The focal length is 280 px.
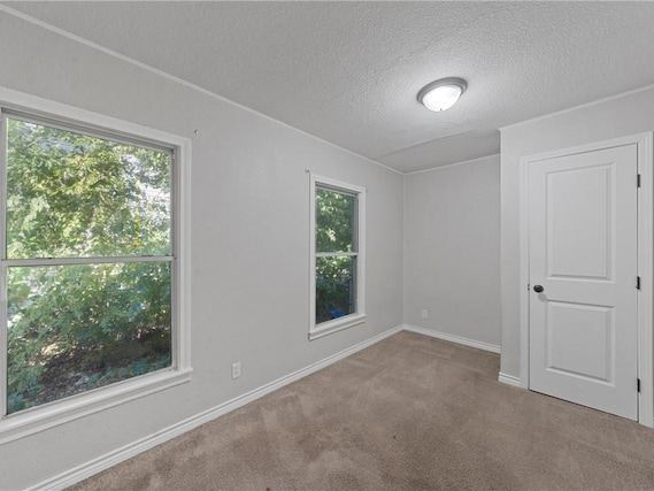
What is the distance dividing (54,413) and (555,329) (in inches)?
140

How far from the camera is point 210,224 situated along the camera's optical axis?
2053mm

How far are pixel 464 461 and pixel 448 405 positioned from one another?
62 centimetres

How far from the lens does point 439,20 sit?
1.43m

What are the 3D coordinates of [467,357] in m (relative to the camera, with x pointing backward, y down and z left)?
(-3.37, 1.31, -1.63)

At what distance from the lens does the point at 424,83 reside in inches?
77.7

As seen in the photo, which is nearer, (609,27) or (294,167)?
(609,27)

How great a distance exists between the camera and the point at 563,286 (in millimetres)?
2459

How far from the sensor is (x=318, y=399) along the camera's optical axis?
2.38m

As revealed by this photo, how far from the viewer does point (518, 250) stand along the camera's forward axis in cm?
267

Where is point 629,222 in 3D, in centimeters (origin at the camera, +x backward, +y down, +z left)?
(-219, -17, -223)

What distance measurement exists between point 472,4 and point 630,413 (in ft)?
9.66

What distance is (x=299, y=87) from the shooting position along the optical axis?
2.00 m

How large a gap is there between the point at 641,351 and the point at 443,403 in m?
1.44

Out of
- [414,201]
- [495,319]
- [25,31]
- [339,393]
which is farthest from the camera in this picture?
[414,201]

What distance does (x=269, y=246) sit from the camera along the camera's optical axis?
8.19 ft

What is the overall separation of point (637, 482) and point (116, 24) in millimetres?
3695

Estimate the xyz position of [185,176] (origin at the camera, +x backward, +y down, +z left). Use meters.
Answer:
(-1.89, -0.48, 0.99)

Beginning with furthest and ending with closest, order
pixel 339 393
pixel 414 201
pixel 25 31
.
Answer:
pixel 414 201 → pixel 339 393 → pixel 25 31

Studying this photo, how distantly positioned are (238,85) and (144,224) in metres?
1.17

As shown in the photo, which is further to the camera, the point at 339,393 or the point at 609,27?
the point at 339,393

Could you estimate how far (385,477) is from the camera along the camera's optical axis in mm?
1601

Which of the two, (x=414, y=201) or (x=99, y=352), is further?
(x=414, y=201)
